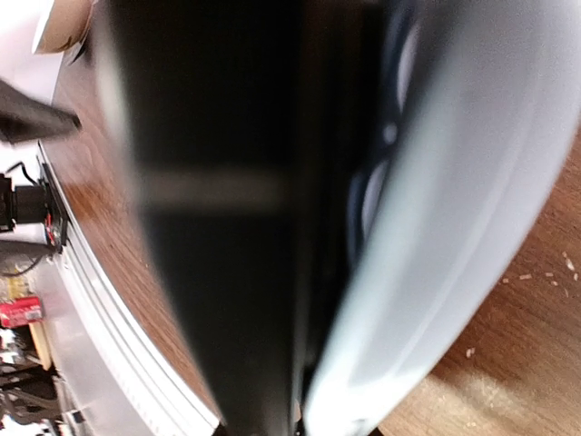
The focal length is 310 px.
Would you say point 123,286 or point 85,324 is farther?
point 85,324

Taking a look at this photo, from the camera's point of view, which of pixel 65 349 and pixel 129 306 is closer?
pixel 129 306

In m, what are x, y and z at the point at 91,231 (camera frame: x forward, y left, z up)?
(0.282, 0.220, -0.016)

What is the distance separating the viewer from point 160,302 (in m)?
0.21

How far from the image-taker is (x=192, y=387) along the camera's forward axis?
0.20 meters

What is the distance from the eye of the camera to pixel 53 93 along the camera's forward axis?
41.9 centimetres

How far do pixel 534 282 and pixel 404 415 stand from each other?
79 millimetres

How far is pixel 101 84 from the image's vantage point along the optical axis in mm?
263

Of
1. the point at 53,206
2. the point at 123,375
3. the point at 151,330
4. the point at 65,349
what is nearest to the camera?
the point at 151,330

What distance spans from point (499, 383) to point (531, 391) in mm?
15

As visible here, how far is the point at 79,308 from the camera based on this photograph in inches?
13.15

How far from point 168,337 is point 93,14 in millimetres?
387

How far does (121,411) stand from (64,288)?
20.4cm

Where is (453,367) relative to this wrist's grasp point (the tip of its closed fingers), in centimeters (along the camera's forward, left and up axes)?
(0.8, -6.1, -0.5)

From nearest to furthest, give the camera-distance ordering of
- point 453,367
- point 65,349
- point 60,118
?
1. point 453,367
2. point 60,118
3. point 65,349

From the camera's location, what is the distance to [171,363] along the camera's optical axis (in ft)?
0.69

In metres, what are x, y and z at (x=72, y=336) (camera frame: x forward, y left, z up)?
(0.388, 0.367, -0.198)

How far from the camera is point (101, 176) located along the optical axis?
25.9 cm

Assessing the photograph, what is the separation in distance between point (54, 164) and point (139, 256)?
1.092 ft

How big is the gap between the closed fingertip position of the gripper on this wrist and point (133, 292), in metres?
0.20

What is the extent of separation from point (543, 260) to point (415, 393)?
74mm

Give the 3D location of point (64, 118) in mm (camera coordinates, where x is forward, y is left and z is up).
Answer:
(123, 120, 51)

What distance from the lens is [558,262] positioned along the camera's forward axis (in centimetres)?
7.9

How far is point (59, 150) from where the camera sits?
1.189 ft

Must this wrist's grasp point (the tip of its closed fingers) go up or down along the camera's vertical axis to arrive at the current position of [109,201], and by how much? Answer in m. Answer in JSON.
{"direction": "up", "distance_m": 0.068}

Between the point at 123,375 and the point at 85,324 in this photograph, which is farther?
the point at 85,324

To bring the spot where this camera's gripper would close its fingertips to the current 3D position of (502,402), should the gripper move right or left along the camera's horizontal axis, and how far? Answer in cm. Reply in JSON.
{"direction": "right", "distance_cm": 8.1}
